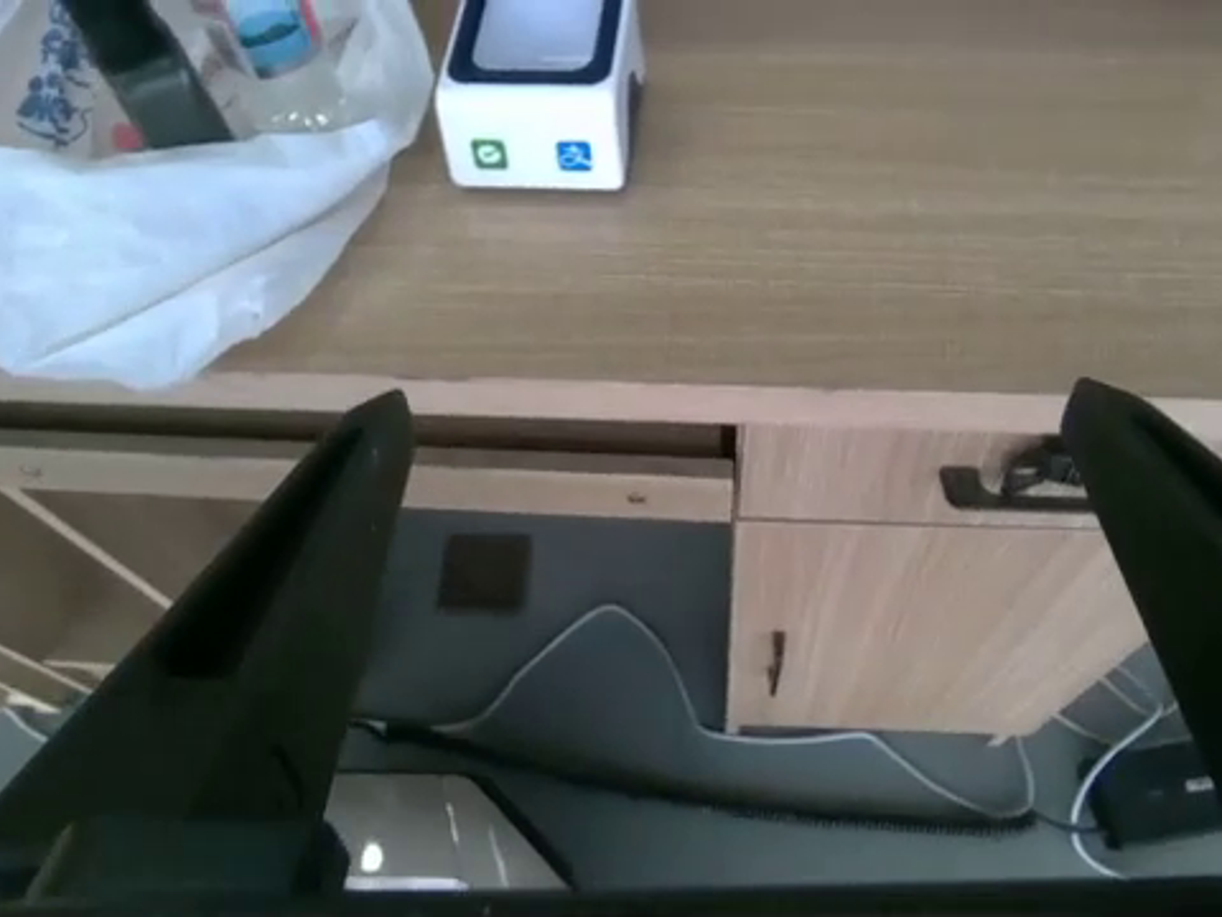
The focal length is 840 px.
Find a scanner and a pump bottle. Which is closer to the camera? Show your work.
Scanner: pixel (535, 103), depth: about 41.8 cm
Pump bottle: pixel (133, 75), depth: about 36.2 cm
Depths: 36.2 < 41.8
Closer: pump bottle
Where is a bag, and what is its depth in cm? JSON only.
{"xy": [113, 217], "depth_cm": 35.5}
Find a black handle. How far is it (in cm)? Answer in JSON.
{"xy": [1017, 477], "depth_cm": 45.1}
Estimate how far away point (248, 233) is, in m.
0.388
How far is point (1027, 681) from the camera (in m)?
0.783
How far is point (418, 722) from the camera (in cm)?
100.9
